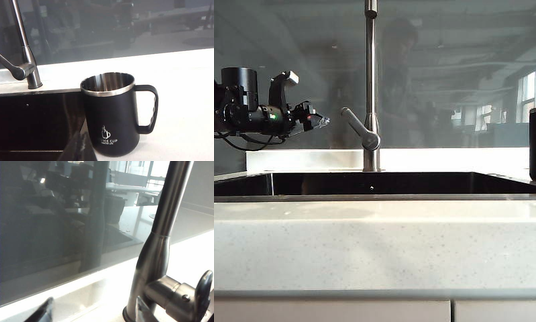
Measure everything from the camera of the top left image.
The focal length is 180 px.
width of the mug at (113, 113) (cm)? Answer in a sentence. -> The breadth of the mug at (113, 113) is about 10.8 centimetres.
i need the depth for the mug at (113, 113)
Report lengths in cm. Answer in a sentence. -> Along the camera's viewing axis, the mug at (113, 113) is 24.6 centimetres out.
